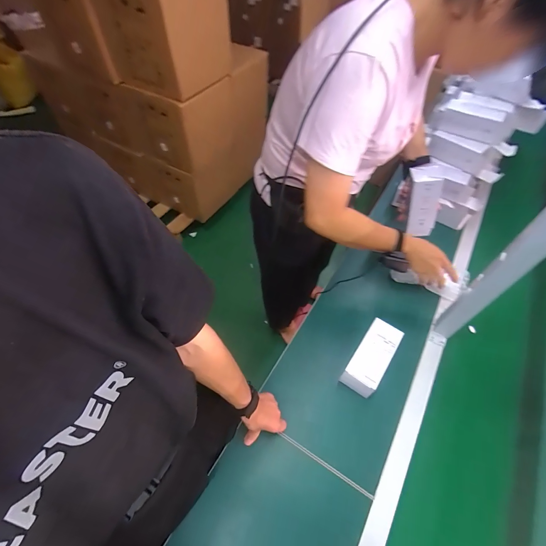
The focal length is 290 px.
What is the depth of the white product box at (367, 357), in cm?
68.9
